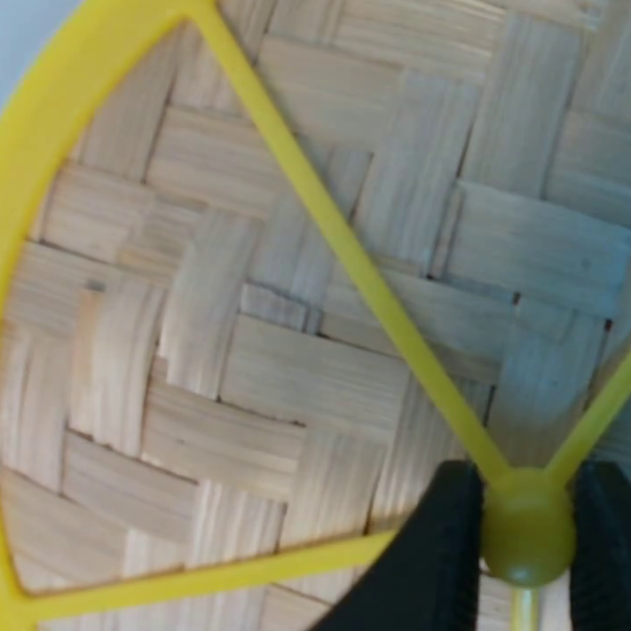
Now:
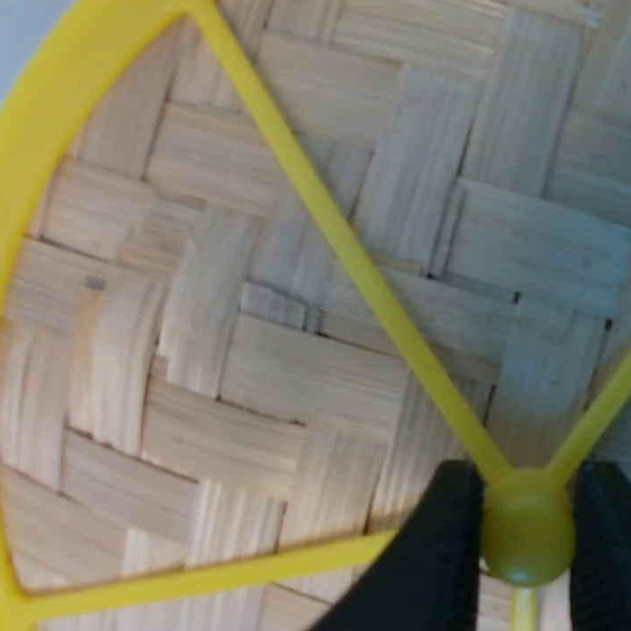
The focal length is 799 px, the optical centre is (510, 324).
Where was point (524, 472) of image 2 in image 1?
moved
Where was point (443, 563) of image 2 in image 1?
on the gripper
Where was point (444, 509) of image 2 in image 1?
on the gripper
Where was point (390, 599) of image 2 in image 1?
on the gripper
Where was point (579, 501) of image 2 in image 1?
on the gripper
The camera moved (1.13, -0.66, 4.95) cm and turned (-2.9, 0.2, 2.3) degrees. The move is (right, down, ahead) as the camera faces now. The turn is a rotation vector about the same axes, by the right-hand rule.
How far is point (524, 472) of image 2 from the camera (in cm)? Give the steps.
In image 1: it moved, so can't triangulate
Depth: about 11.6 cm
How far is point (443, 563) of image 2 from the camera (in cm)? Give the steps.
In image 1: it moves with the camera, so can't triangulate
Depth: about 8.6 cm
